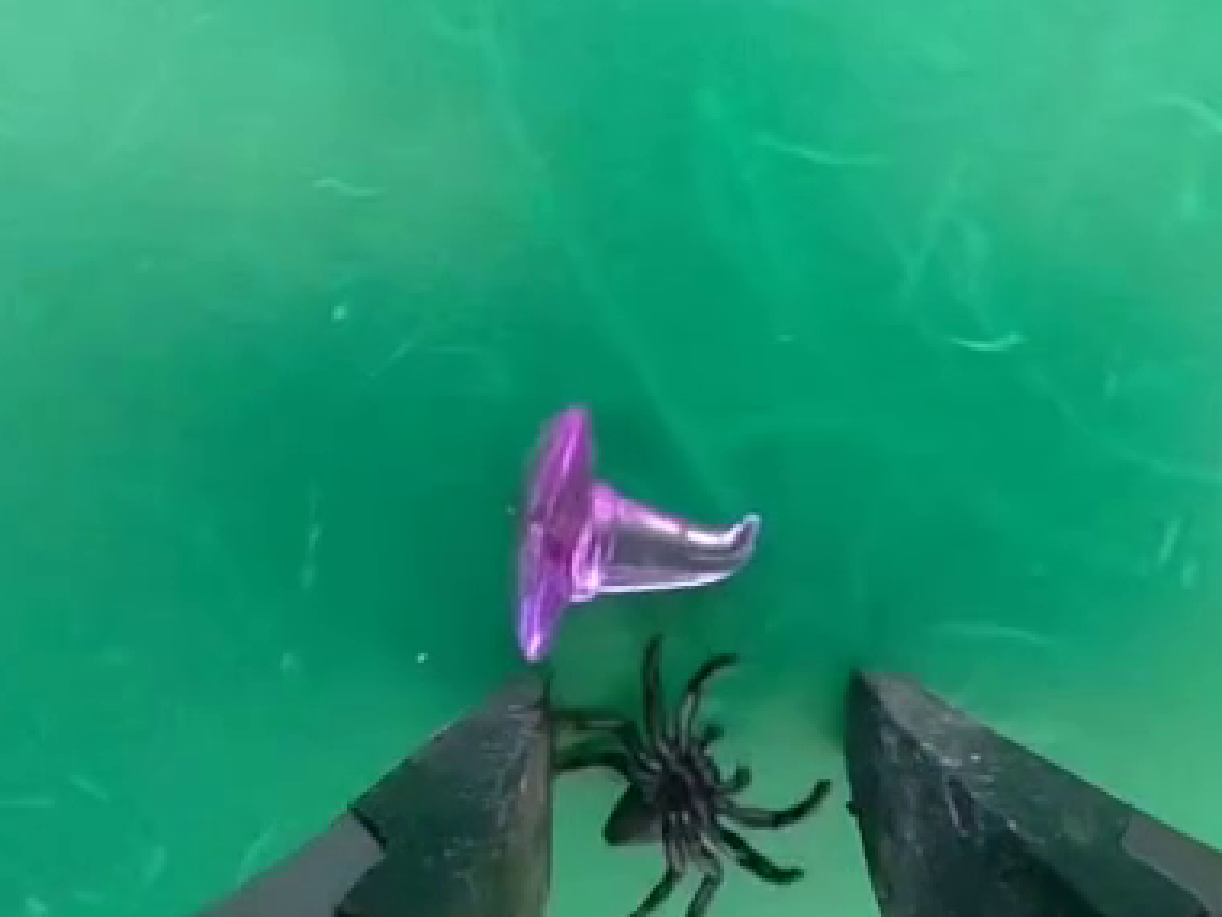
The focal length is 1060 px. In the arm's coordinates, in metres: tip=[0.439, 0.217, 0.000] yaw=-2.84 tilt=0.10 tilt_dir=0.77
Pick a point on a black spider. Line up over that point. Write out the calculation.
Black spider: at (676, 805)
Going straight down, the gripper lands at: (734, 738)
Error right in the picture: about -0.006 m
Error up in the picture: about -0.005 m
Picture right, in the arm's axes = (cos(yaw), sin(yaw)) = (cos(-2.84), sin(-2.84)) = (-0.955, -0.297)
Picture up, in the arm's axes = (-sin(yaw), cos(yaw)) = (0.297, -0.955)
Move = error right * picture right + error up * picture up = -0.006 * (-0.955, -0.297) + (-0.005) * (0.297, -0.955) = (0.004, 0.007) m
New position = tip + move = (0.439, 0.217) + (0.004, 0.007) = (0.443, 0.224) m
Length of the move = sqrt(0.004^2 + 0.007^2) = 0.008 m
Lined up to begin with (within 0.02 m)? 0.008 < 0.02, so yes
